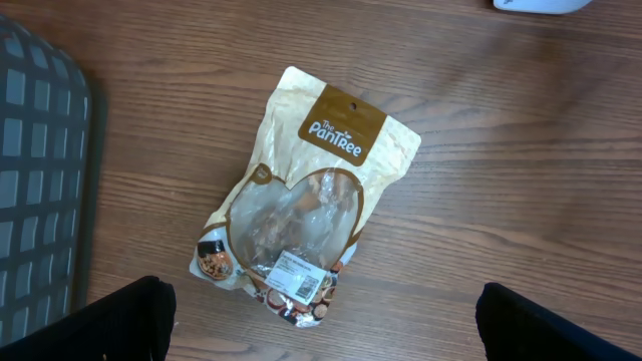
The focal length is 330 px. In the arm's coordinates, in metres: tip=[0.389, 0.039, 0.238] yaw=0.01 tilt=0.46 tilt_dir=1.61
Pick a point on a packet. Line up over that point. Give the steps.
Packet: pixel (335, 149)
Spot straight below the gripper: (324, 217)
Error right in the picture ~ 0.010 m
Error up in the picture ~ 0.064 m
Picture right, in the arm's axes = (cos(yaw), sin(yaw)) = (cos(0.01), sin(0.01)) = (1.000, 0.010)
Picture up, in the arm's axes = (-sin(yaw), cos(yaw)) = (-0.010, 1.000)
Move = error right * picture right + error up * picture up = 0.010 * (1.000, 0.010) + 0.064 * (-0.010, 1.000) = (0.009, 0.064) m
New position = tip + move = (0.389, 0.039) + (0.009, 0.064) = (0.398, 0.103) m
Length of the move = sqrt(0.009**2 + 0.064**2) = 0.065 m
Lined up to begin with (within 0.02 m)? 0.065 >= 0.02, so no
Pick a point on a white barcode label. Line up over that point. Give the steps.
White barcode label: pixel (295, 277)
Spot straight below the gripper: (324, 217)
Error right in the picture ~ -0.028 m
Error up in the picture ~ -0.057 m
Picture right, in the arm's axes = (cos(yaw), sin(yaw)) = (cos(0.01), sin(0.01)) = (1.000, 0.010)
Picture up, in the arm's axes = (-sin(yaw), cos(yaw)) = (-0.010, 1.000)
Move = error right * picture right + error up * picture up = -0.028 * (1.000, 0.010) + (-0.057) * (-0.010, 1.000) = (-0.027, -0.057) m
New position = tip + move = (0.389, 0.039) + (-0.027, -0.057) = (0.362, -0.018) m
Length of the move = sqrt((-0.027)**2 + (-0.057)**2) = 0.063 m
Lined up to begin with (within 0.02 m)? 0.063 >= 0.02, so no
